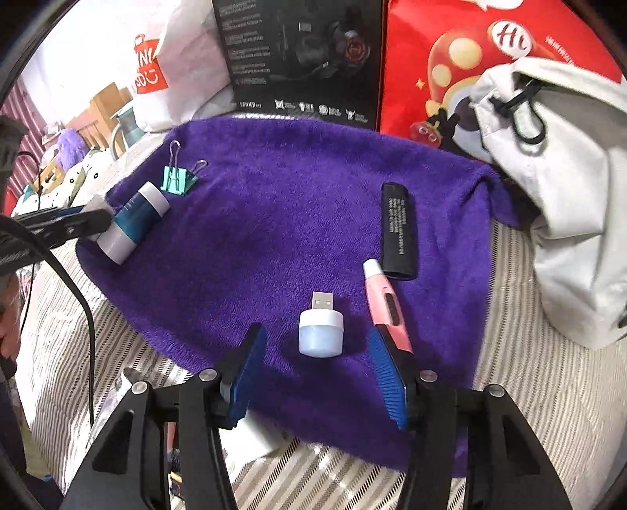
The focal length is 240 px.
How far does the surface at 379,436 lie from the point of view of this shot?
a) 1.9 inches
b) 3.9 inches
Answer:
b) 3.9 inches
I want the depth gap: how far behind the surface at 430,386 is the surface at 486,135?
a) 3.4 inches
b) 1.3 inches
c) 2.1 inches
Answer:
c) 2.1 inches
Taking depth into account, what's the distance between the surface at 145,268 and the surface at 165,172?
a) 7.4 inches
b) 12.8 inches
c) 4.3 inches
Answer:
c) 4.3 inches
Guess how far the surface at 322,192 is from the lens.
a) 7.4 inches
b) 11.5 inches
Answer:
a) 7.4 inches
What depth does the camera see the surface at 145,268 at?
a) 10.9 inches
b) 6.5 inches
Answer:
b) 6.5 inches
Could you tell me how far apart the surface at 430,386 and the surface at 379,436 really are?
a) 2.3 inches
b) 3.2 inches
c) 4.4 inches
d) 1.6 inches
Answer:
a) 2.3 inches
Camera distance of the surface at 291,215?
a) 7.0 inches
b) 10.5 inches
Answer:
a) 7.0 inches
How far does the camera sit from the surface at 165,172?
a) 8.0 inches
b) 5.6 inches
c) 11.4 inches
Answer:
a) 8.0 inches
